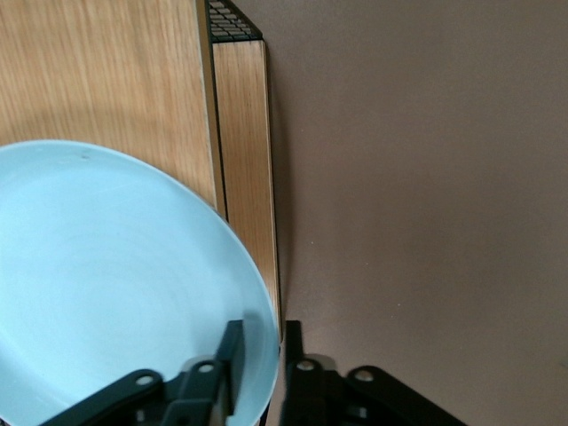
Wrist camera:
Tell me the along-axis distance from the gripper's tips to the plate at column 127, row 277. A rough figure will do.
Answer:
0.01 metres
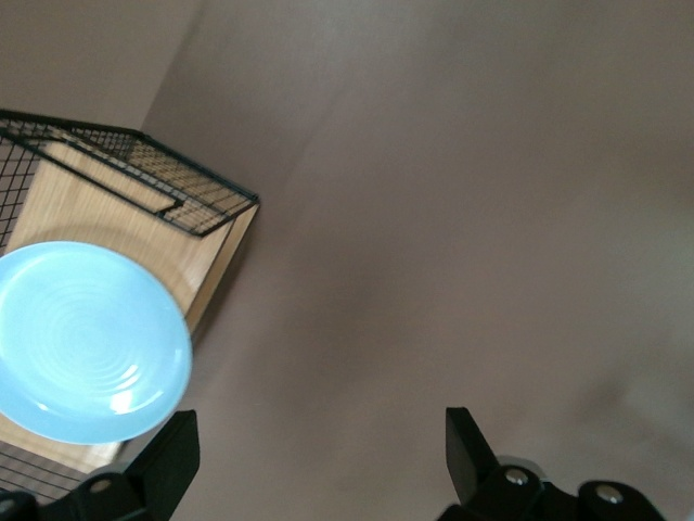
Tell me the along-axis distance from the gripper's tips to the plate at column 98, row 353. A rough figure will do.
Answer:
0.19 metres
